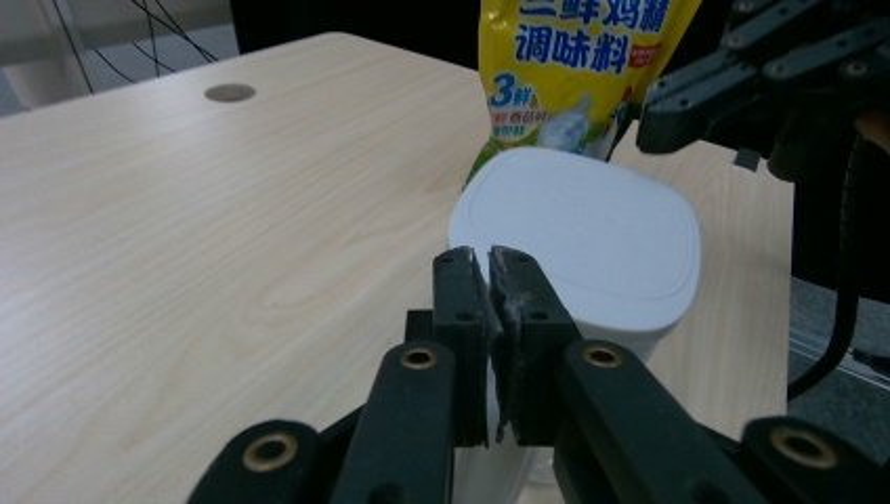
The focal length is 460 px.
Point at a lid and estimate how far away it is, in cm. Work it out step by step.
Location: (551, 204)
Opposite edges: (473, 180), (695, 289)
Apparent size = √((695 − 473)² + (289 − 180)²) = 247 px
Real size ≈ 7.1 cm
Depth = focal length × real size ÷ apparent size = 460 × 7.1 ÷ 247 = 13.2 cm
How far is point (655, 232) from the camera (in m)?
0.131
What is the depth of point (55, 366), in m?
0.211
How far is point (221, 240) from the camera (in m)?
0.289
